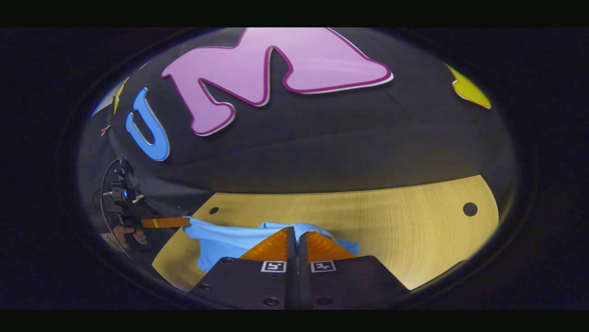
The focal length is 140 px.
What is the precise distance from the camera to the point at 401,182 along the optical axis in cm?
30.5

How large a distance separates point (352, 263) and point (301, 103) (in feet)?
0.745

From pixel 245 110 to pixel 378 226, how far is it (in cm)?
38.5

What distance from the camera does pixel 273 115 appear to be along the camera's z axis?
210 millimetres

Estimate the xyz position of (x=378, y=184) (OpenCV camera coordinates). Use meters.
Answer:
(0.230, 0.022, 0.331)

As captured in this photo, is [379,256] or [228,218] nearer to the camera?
[379,256]

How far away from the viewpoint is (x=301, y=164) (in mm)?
306

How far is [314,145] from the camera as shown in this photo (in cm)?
25.7

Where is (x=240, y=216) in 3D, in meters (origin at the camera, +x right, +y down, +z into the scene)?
(-0.192, 0.161, 0.452)

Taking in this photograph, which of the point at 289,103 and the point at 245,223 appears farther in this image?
the point at 245,223

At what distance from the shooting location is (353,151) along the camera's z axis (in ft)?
0.822

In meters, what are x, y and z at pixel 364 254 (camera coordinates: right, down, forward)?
(0.145, 0.182, 0.215)

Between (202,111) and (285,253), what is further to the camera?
(202,111)

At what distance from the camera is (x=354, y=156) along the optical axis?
0.855 ft

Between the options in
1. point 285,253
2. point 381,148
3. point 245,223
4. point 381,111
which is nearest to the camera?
point 285,253

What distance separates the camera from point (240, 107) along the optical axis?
0.191m

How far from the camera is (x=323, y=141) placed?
24.6 cm

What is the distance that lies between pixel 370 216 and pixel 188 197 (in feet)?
2.489

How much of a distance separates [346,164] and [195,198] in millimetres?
694

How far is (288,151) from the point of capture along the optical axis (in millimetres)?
280

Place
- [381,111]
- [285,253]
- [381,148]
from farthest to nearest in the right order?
1. [381,148]
2. [381,111]
3. [285,253]

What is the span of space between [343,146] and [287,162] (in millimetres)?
127

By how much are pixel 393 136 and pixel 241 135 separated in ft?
0.987
